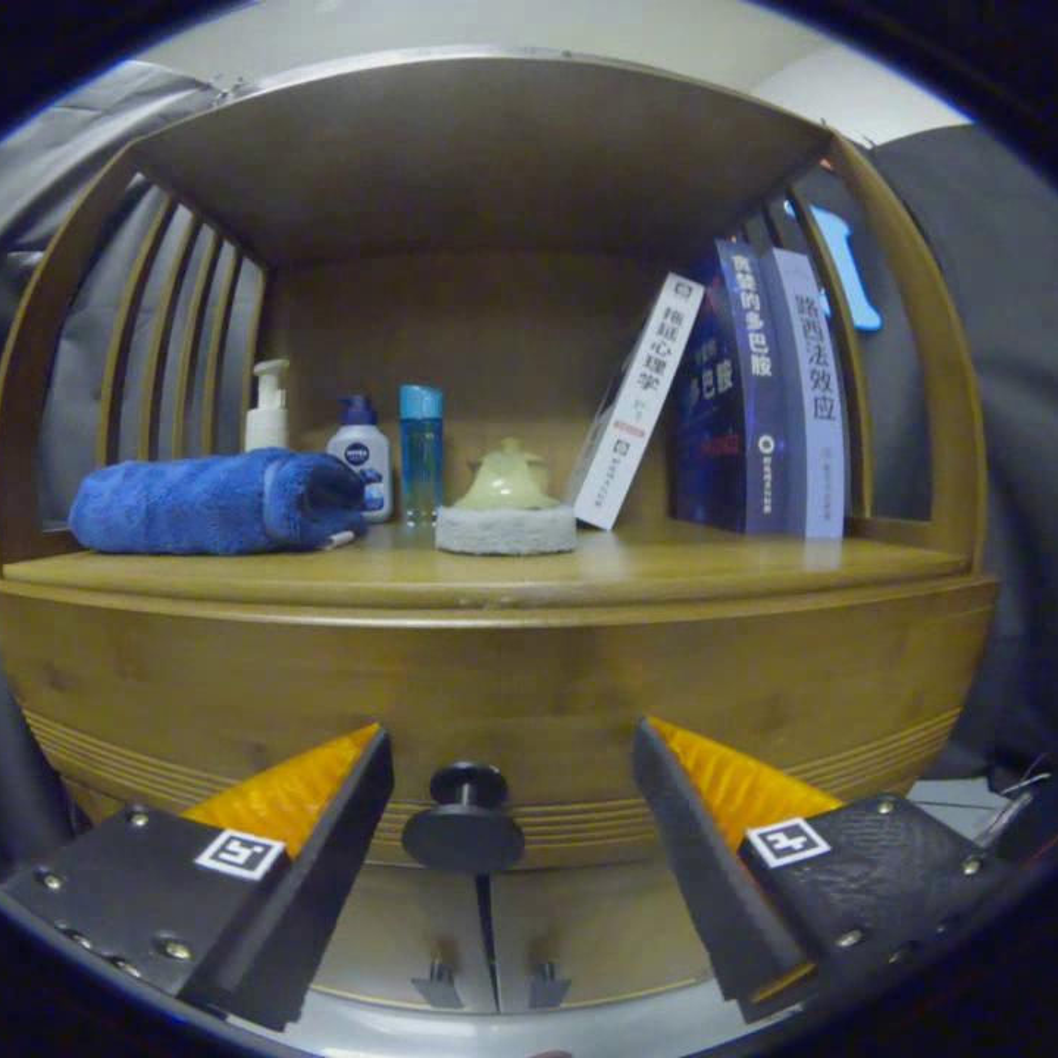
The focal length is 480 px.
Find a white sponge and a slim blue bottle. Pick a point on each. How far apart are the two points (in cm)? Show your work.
White sponge: at (504, 531), depth ≈ 22.7 cm
Slim blue bottle: at (419, 401), depth ≈ 41.2 cm
Gap in the image plane ≈ 16.3 cm
Depth gap = 41.2 - 22.7 = 18.5 cm
Straight-line distance = sqrt(gap in the image plane^2 + depth gap^2) = sqrt(16.3^2 + 18.5^2) = 24.7 cm
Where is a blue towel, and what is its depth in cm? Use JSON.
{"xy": [262, 501], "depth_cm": 22.4}
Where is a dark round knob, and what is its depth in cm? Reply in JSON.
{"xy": [465, 839], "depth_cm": 11.5}
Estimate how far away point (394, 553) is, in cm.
24.8
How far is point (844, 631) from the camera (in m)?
0.157
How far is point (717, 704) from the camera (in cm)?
15.5
